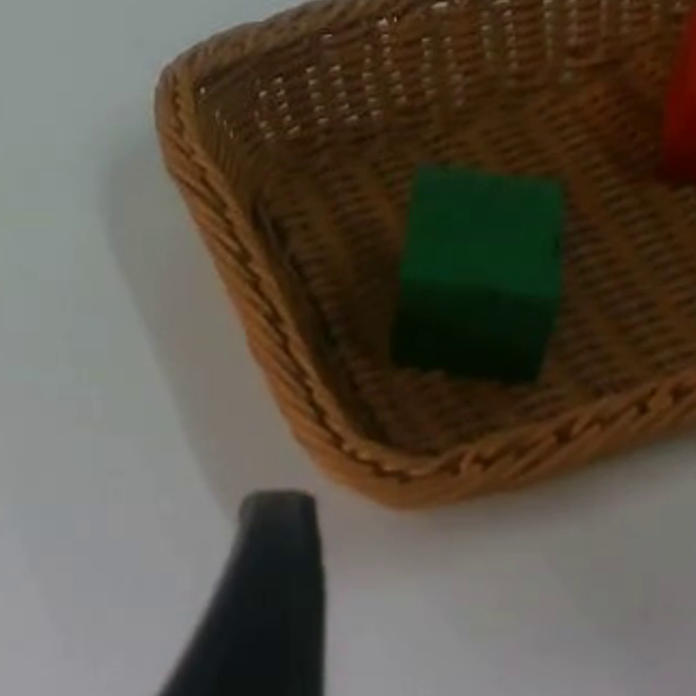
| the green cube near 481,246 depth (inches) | 16.3 |
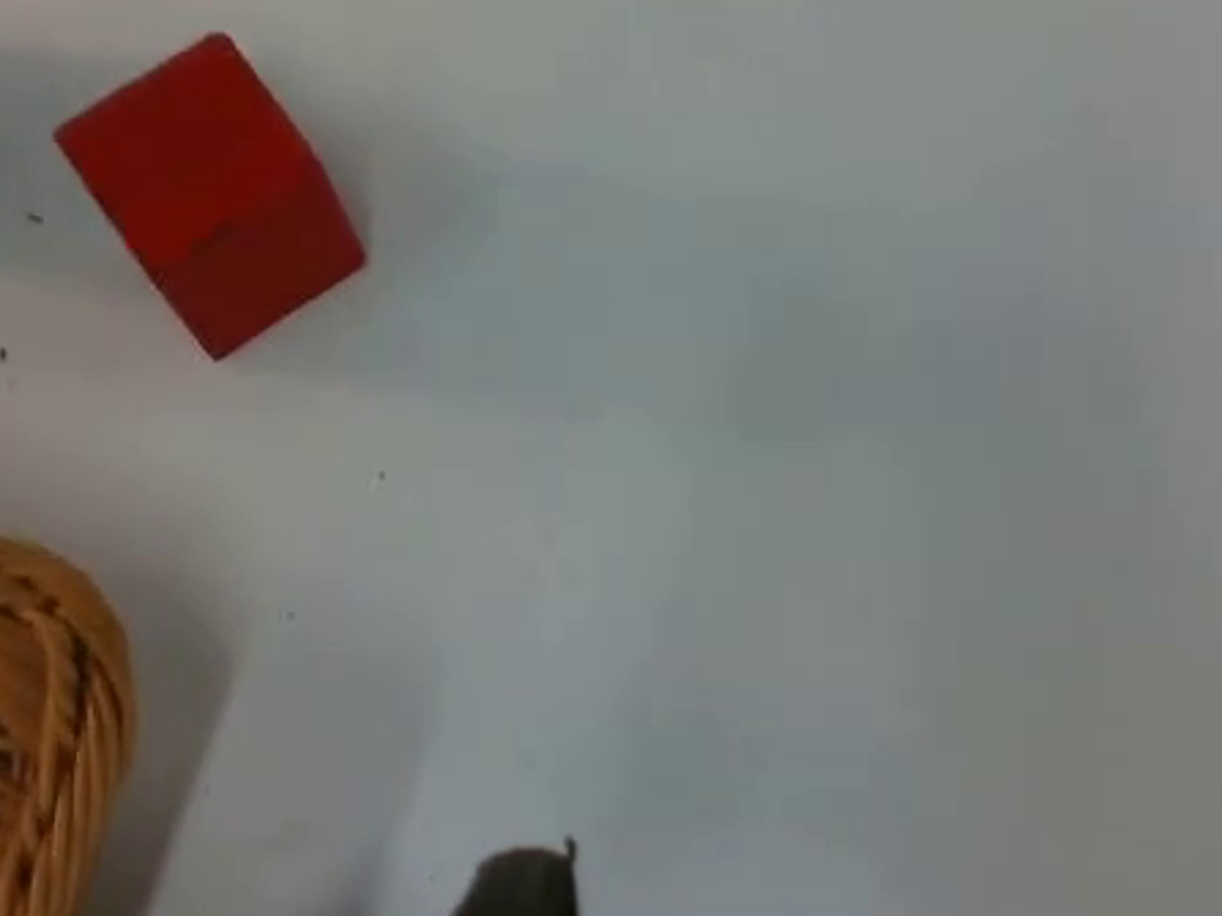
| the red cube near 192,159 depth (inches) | 15.8 |
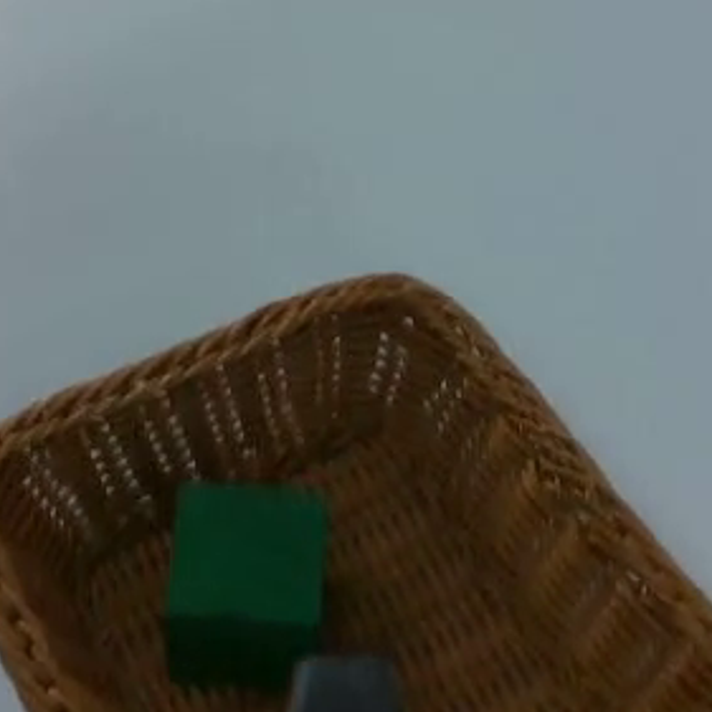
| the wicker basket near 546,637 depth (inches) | 20.5 |
